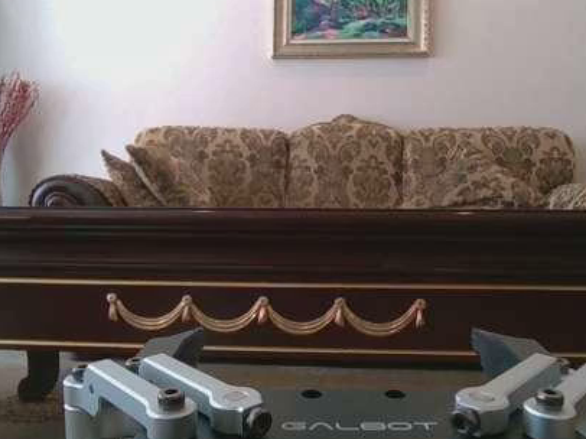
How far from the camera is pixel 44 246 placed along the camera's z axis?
83.1cm

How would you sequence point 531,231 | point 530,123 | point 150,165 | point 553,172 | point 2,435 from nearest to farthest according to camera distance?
1. point 531,231
2. point 2,435
3. point 150,165
4. point 553,172
5. point 530,123

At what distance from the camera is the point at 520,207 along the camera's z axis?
7.400 ft

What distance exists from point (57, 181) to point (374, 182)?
1.318 meters

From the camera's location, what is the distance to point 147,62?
3.009m

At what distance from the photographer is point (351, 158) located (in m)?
2.584

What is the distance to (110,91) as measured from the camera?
3031mm

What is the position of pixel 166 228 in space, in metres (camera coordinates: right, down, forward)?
(-0.175, 0.013, 0.792)

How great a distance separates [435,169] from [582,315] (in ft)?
5.843

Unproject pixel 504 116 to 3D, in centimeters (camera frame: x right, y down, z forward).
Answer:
(106.9, -52.2, 280.1)

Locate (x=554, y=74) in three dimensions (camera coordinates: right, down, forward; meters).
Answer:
(1.320, -0.732, 2.773)

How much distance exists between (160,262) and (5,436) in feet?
2.649

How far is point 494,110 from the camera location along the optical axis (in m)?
2.807

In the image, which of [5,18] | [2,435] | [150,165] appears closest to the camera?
[2,435]

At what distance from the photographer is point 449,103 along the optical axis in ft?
9.297

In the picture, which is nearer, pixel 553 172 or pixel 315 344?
pixel 315 344

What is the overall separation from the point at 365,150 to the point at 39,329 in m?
1.947

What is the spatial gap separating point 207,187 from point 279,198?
33.9 cm

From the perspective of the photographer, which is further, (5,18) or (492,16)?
(5,18)

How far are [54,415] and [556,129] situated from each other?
2.286 meters

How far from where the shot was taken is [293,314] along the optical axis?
0.796 m

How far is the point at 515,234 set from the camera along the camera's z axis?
0.744 m

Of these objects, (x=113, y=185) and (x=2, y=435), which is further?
(x=113, y=185)
